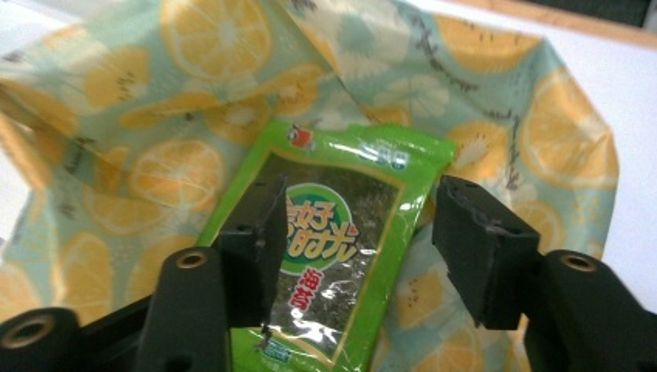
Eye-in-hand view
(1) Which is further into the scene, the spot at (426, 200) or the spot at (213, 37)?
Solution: the spot at (426, 200)
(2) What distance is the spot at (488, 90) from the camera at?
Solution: around 15.4 cm
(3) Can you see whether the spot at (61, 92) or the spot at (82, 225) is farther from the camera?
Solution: the spot at (82, 225)
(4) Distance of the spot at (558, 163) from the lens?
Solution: around 14.2 cm
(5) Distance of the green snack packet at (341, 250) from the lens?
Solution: around 16.9 cm
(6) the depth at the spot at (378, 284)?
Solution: around 15.9 cm
